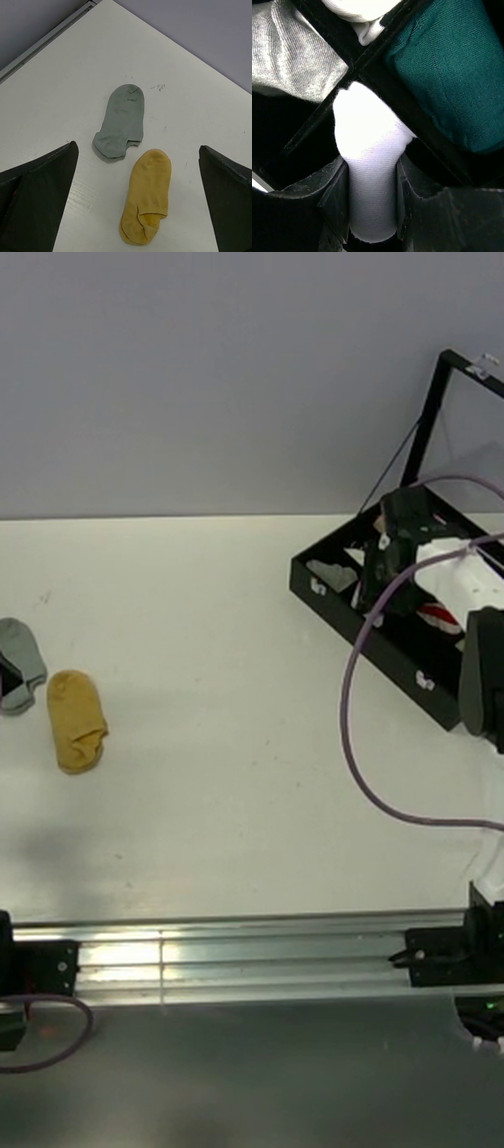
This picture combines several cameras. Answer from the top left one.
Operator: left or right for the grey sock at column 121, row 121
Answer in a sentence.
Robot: Relative to the gripper, the grey sock at column 121, row 121 is on the left.
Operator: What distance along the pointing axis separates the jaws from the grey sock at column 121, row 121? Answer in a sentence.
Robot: The axial distance from the jaws to the grey sock at column 121, row 121 is 18.2 cm.
